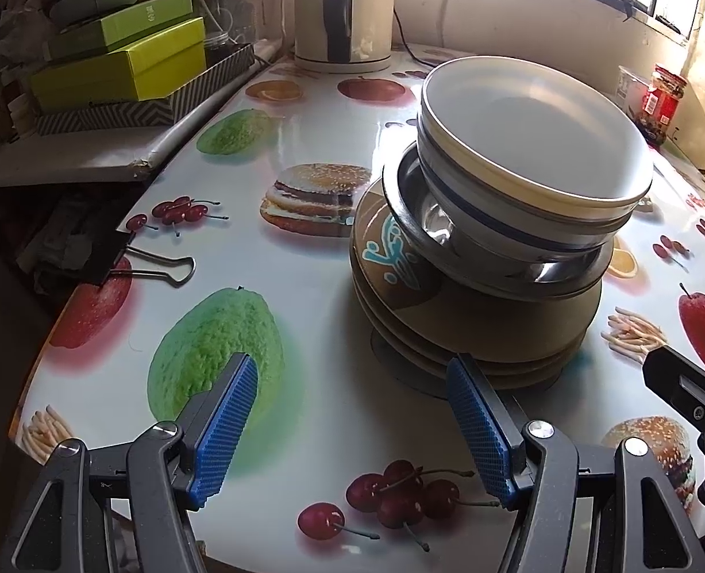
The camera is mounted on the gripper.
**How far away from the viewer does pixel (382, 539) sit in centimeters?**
12.3 cm from the camera.

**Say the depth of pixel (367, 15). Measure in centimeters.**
Approximately 36.3 cm.

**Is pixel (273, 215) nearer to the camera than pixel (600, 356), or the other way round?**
Pixel (600, 356), it seems.

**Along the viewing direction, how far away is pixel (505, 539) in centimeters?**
Depth: 12.0 cm.

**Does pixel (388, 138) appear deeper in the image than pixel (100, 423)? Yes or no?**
yes

